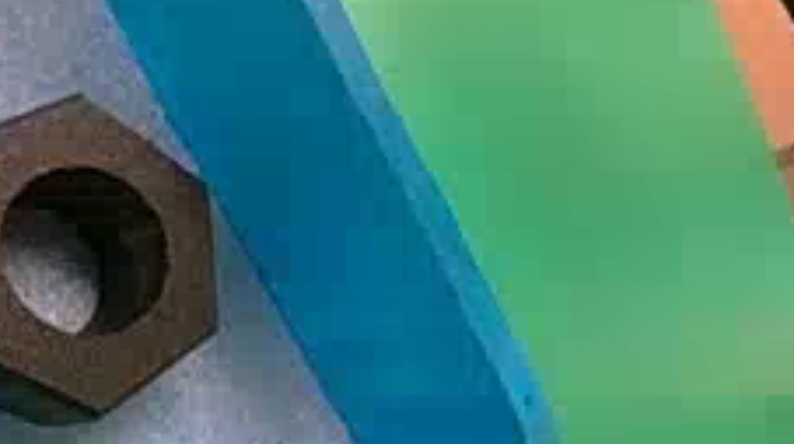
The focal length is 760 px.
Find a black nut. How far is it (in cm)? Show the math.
Position in the image: (64, 162)
Edges: (48, 110), (48, 421)
Apparent size = 421 - 110 = 311 px
Actual size ≈ 9.4 cm
Distance from the camera = focal length * actual size / apparent size = 760 * 9.4 / 311 = 23.0 cm
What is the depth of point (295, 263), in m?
0.302
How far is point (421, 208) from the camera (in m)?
0.272
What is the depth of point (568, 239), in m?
0.517
